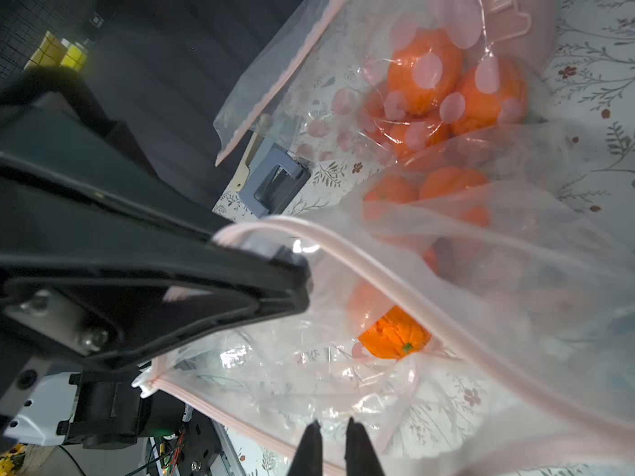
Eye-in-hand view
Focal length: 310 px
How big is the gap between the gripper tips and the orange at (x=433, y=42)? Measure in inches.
Approx. 12.1 in.
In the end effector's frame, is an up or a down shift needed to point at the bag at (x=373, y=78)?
Up.
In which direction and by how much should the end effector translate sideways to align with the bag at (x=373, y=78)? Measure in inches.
Right 1.3 in.
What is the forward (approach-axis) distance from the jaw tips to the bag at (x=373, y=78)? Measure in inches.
Approx. 11.8 in.
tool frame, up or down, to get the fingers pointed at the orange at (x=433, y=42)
Up.
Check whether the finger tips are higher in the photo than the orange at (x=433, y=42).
No.
